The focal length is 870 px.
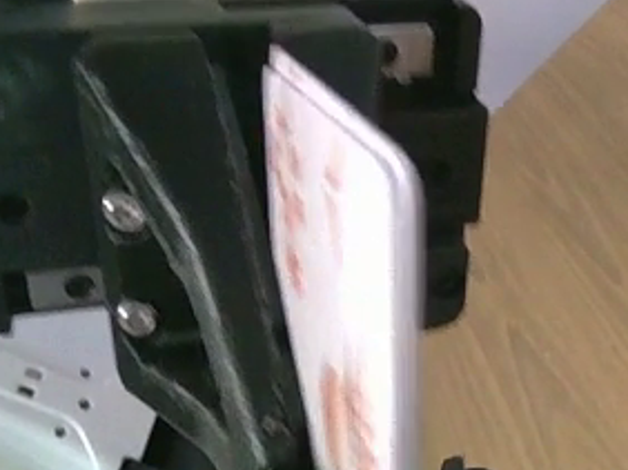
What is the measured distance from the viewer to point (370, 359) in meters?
0.071

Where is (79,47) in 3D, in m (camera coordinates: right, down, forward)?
(-0.038, -0.030, 0.142)

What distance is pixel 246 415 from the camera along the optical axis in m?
0.099

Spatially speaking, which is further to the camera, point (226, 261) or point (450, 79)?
point (450, 79)

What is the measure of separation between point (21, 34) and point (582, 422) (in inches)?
14.90

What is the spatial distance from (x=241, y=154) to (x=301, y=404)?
3.9cm

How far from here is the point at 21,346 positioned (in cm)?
46.0

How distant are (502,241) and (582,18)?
0.773 feet

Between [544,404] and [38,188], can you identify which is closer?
[38,188]

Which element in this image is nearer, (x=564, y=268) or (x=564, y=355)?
(x=564, y=355)

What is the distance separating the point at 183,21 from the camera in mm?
143

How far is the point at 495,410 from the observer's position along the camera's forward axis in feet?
1.640

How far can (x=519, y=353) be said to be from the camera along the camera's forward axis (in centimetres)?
50.9

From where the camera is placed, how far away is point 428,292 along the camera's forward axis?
177mm

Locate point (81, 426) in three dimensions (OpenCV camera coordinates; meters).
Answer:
(-0.118, 0.098, 0.453)

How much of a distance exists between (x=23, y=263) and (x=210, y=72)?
2.23 inches

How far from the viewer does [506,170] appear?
627mm

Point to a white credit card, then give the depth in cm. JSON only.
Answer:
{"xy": [350, 259], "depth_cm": 7.5}
